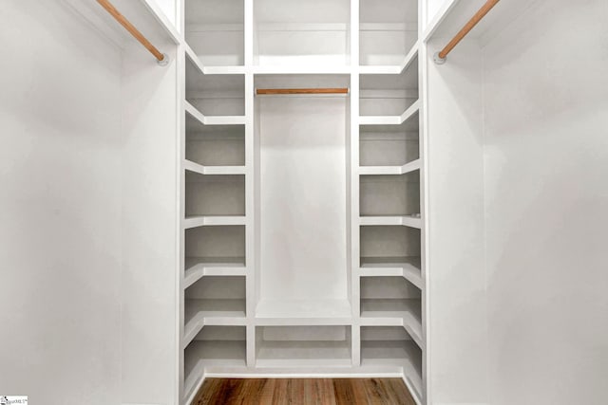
Is the wood grain rod at (x=302, y=90) further back in the scene than point (x=446, y=149)? Reply YES or NO.
=> YES.
How far away does the white shelf board at (x=302, y=69) sit from the point where this was shot? A rough figure will do. Use a full sentence.
=> From the viewpoint of this photo, the white shelf board at (x=302, y=69) is 8 ft away.
From this vantage point, how far off is the recessed shelf niche at (x=303, y=346)? A rough figure will do. Use a full sentence.
=> The distance between the lens and the recessed shelf niche at (x=303, y=346) is 9 ft.
If I'm looking through this camera, how far away is the empty shelf at (x=304, y=311)? A rough figure will do. Use a full sentence.
=> The picture puts the empty shelf at (x=304, y=311) at a depth of 9 ft.
How far is point (x=313, y=319) from where the picture was taken? A rough figure will do. Use a full sentence.
=> The distance between the camera and point (x=313, y=319) comes out to 8 ft.
Measured from the camera, is point (x=10, y=33) farther than point (x=460, y=305)? Reply YES or NO.
=> NO.
